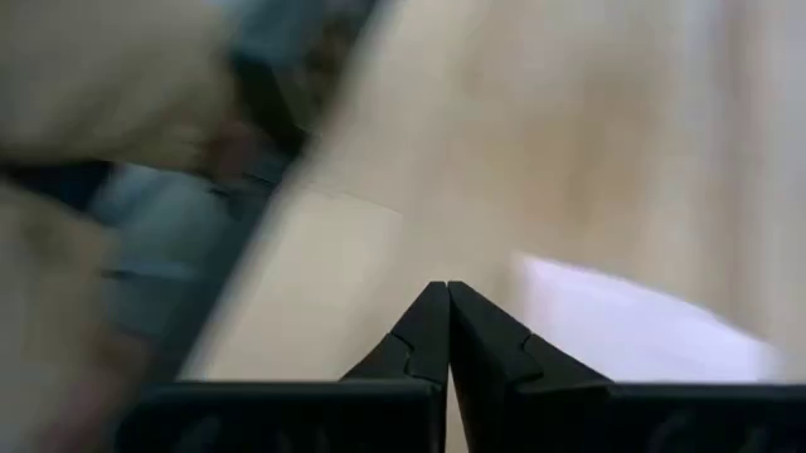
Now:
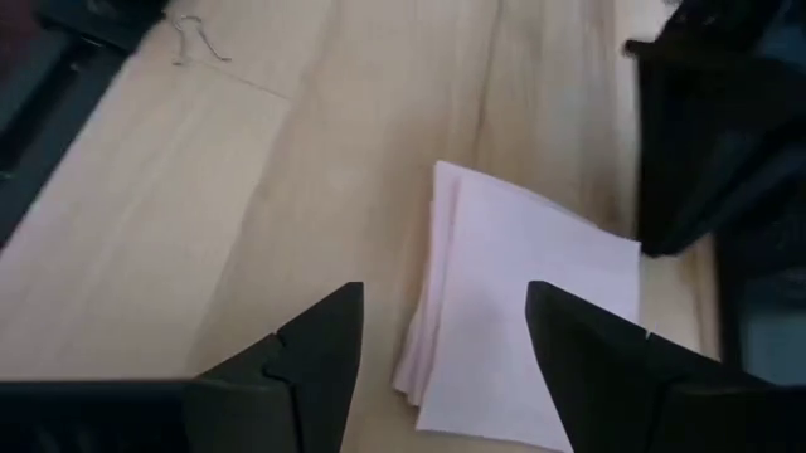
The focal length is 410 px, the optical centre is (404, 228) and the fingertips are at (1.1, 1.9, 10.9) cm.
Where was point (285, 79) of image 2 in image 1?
[399, 200]
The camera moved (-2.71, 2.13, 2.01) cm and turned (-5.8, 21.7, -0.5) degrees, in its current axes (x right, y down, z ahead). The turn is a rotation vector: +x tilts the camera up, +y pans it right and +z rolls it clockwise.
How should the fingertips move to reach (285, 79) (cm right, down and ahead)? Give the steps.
Match in image 1: (399, 200)
Lens distortion: small
Corrected for the turn = (399, 200) rotated by (5.8, -21.7, 0.5) degrees = (234, 153)
Parallax in y = 153 - 79 = 74 px
Pixels from centre = 153 - 228 = -75 px
Depth = (focal length × move down - pixels from centre × move ahead) / parallax = (410 × 2.13 - (-75) × 2.01) / 74 = (873.3 - (-150.75)) / 74 = 1024.05 / 74 = 13.8 cm
Right of the camera = (x - centre x) × depth / focal length = (285 - 404) × 13.8 / 410 = -4.0 cm
Down from the camera = (y - centre y) × depth / focal length = (79 - 228) × 13.8 / 410 = -5.0 cm
From the fingertips = (right, down, depth) - fingertips = (-4.0, -5.0, 13.8) - (1.1, 1.9, 10.9) = (-5.1, -6.9, 2.9) cm
Is that point where the fingertips would close? no
